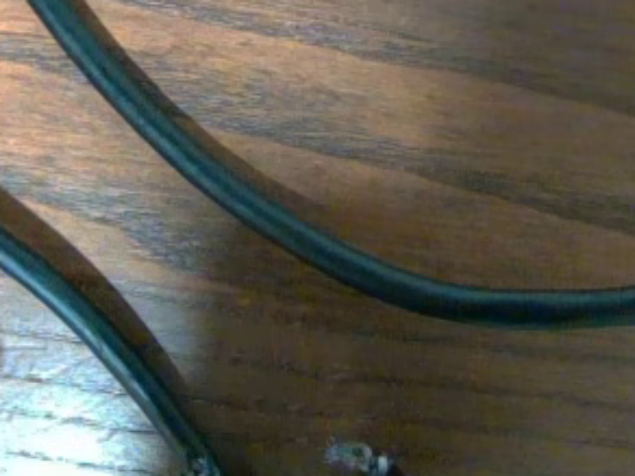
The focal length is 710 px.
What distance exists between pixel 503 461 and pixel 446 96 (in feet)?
0.16

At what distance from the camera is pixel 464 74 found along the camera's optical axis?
9.6 cm

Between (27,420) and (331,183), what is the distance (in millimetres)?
54

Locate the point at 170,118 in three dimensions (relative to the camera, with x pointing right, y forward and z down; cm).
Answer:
(-2.0, 9.6, -1.6)

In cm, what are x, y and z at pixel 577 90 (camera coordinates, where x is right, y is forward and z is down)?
(3.4, 9.6, -1.9)

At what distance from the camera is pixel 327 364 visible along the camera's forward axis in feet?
0.32

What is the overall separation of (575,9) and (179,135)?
0.06 m

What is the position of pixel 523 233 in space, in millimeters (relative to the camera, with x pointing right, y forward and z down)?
(27, 96, 0)

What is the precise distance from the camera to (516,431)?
0.10 m

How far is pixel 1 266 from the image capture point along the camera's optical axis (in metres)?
0.09

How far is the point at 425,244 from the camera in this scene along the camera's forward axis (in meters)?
0.10

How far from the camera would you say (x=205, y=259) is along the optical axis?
9.6 cm

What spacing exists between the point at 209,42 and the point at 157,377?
0.152 ft

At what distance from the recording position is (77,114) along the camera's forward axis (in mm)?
97

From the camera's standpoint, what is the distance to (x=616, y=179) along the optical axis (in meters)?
0.10

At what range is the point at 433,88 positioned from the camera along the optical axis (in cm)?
9.6

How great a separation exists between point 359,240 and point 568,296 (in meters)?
0.03
